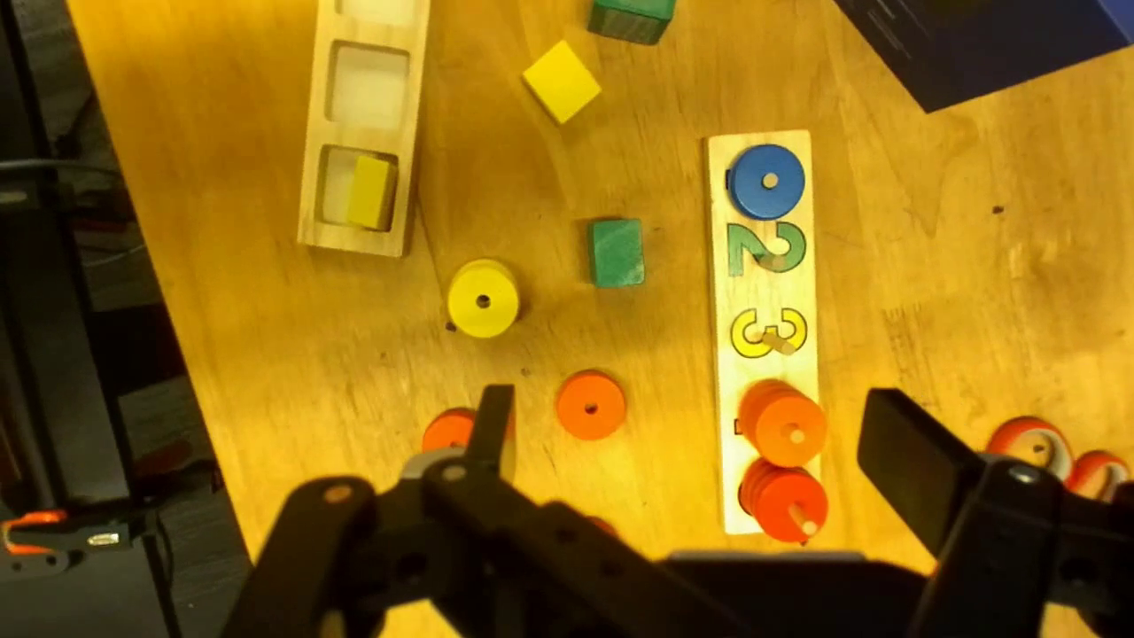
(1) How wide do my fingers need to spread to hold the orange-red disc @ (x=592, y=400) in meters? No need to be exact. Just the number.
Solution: 0.04
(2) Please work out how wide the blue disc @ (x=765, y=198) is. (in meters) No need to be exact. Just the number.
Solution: 0.04
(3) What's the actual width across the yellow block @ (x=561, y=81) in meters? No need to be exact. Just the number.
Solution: 0.03
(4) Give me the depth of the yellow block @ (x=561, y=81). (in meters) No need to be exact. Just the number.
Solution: 0.32
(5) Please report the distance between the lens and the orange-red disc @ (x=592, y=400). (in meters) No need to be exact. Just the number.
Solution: 0.35
